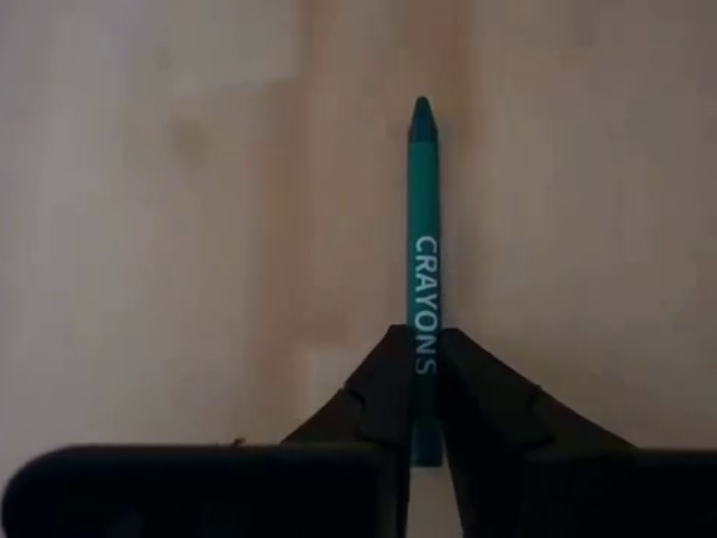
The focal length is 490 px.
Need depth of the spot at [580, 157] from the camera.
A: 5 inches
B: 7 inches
A
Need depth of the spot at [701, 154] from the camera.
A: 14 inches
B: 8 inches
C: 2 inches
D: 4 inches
D
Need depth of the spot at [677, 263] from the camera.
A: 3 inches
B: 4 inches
B
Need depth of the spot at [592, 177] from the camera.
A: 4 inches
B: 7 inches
A
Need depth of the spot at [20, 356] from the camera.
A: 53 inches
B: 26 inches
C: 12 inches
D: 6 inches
D
